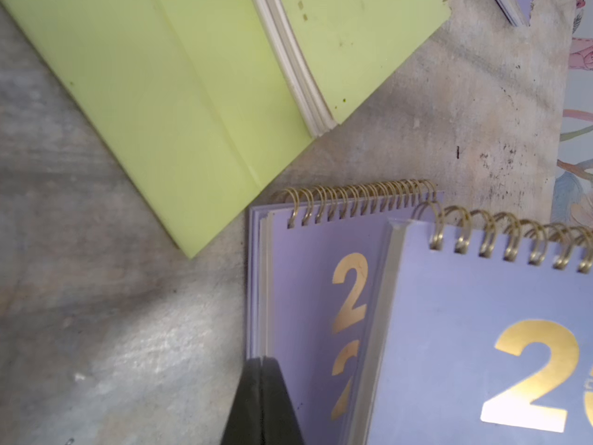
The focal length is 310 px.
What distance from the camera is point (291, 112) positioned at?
13.6cm

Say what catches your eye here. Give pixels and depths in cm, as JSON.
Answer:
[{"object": "lilac calendar", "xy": [546, 363], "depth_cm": 12.2}, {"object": "yellow-green calendar", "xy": [206, 72], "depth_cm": 10.5}]

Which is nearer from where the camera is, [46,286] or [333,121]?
[46,286]

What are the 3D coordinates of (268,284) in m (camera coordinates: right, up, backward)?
(-0.012, -0.023, -0.130)

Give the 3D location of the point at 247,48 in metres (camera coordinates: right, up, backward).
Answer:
(-0.019, 0.063, -0.116)

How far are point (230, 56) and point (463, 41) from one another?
223 millimetres

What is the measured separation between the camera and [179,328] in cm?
11.7

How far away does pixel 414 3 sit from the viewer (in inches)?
6.98

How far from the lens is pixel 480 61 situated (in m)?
0.28

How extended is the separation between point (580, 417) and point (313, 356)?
0.10 m

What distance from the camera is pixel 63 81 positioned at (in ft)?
0.25

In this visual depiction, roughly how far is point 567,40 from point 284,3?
55.9 centimetres

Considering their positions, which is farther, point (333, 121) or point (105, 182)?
point (333, 121)

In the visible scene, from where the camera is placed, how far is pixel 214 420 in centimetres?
13.5

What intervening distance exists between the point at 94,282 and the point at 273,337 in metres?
0.07

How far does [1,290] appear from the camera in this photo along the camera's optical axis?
3.09 inches

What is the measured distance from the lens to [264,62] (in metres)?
0.12

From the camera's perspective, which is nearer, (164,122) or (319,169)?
(164,122)
